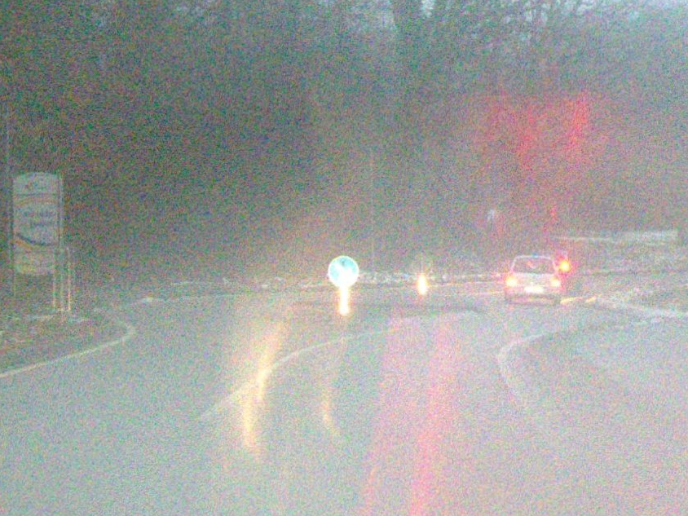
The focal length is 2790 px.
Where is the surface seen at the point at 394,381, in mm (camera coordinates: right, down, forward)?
(977, 2412, 54774)

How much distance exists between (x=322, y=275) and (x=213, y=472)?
35846 mm

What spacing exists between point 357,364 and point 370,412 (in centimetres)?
96

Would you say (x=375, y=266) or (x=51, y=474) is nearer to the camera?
(x=51, y=474)

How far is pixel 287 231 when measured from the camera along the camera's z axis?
5477 cm

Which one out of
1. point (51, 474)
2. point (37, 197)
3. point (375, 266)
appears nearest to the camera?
point (51, 474)

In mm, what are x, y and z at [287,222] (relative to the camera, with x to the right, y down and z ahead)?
(-1113, -688, 54791)

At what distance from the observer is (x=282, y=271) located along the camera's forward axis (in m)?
54.9

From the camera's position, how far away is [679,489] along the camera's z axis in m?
18.6

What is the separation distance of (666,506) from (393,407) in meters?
37.3

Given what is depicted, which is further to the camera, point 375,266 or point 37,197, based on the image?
point 37,197

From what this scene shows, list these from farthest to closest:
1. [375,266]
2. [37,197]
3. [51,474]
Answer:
[37,197]
[375,266]
[51,474]

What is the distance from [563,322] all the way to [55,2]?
28.4 metres

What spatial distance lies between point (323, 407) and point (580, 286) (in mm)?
25033

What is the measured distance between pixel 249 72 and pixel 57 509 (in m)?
42.9

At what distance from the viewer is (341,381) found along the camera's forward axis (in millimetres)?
54742

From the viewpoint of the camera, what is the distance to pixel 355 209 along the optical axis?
54.8 m

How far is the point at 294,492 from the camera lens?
17441 mm

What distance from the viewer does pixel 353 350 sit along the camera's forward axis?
180 feet

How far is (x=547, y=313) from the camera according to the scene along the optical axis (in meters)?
78.6

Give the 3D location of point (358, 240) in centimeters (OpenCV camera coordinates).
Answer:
(28, -36, 5476)

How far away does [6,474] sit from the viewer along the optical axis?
18.6 meters
